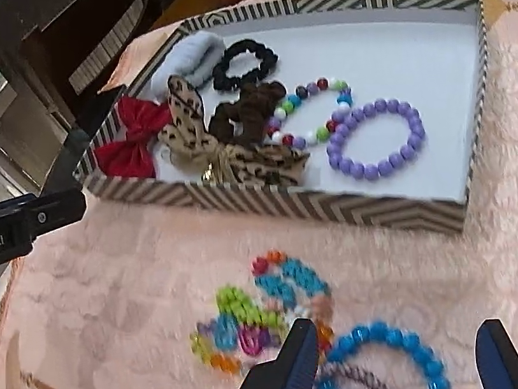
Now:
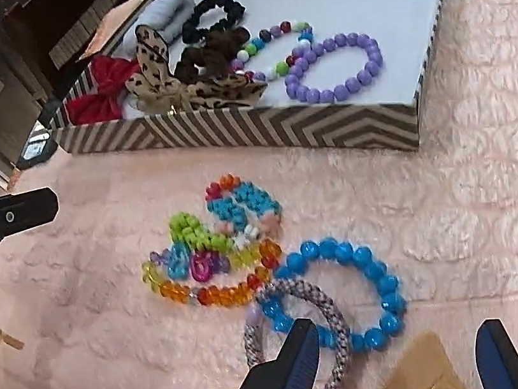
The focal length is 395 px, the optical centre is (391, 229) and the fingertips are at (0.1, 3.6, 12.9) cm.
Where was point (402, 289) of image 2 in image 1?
[447, 371]
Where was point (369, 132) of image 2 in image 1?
[417, 219]
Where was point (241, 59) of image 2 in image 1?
[278, 117]
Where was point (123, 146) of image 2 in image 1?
[157, 201]
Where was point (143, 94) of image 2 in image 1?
[178, 149]
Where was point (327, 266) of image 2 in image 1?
[377, 349]
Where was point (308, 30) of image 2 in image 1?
[347, 91]
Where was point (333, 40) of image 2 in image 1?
[373, 106]
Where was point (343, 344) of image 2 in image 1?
out of view
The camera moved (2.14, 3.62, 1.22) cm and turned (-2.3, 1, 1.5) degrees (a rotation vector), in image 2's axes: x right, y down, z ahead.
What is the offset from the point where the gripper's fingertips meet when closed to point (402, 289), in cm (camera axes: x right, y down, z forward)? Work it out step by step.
Same point in image 1: (447, 371)
Lens distortion: too large to triangulate
Depth ≈ 18.0 cm
Right of the camera = (x − centre x) × depth ÷ focal length = (402 − 391) × 18.0 ÷ 395 = 0.5 cm
Down from the camera = (y − centre y) × depth ÷ focal length = (289 − 229) × 18.0 ÷ 395 = 2.7 cm
Offset = (right, down, depth) − fingertips = (0.5, 2.7, 18.0) − (0.1, 3.6, 12.9) = (0.4, -0.9, 5.1) cm
If I closed now, would that point be between the fingertips? no
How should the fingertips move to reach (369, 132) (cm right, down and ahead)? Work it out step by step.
Same point in image 1: (417, 219)
Lens distortion: small
Without the rotation = (417, 219) rotated by (2.3, -1, -1.5) degrees = (410, 203)
Shift in y = 203 − 132 = 71 px
Pixels from centre = 203 − 229 = -26 px
Depth = (focal length × move down − pixels from centre × move ahead) ÷ shift = (395 × 3.62 − (-26) × 1.22) ÷ 71 = (1429.9 − (-31.72)) ÷ 71 = 1461.62 ÷ 71 = 20.6 cm
Right of the camera = (x − centre x) × depth ÷ focal length = (369 − 391) × 20.6 ÷ 395 = -1.1 cm
Down from the camera = (y − centre y) × depth ÷ focal length = (132 − 229) × 20.6 ÷ 395 = -5.1 cm
Offset = (right, down, depth) − fingertips = (-1.1, -5.1, 20.6) − (0.1, 3.6, 12.9) = (-1.2, -8.7, 7.7) cm
If I closed now, would that point be between the fingertips? no
